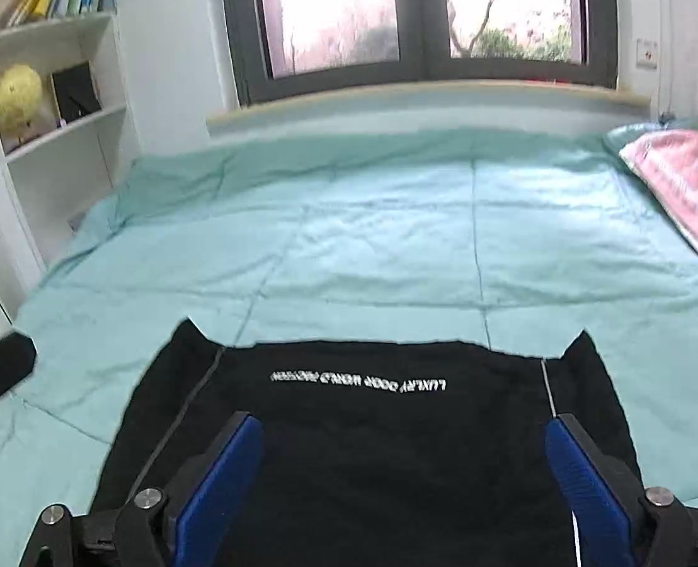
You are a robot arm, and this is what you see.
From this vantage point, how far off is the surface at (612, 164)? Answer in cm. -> 82.1
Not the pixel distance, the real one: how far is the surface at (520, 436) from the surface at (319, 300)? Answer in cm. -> 40.5
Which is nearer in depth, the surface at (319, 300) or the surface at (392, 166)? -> surface at (319, 300)
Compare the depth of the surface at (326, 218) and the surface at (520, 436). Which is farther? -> surface at (326, 218)
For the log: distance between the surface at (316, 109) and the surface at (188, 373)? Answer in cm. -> 89.1
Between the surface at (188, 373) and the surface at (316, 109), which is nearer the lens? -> surface at (188, 373)
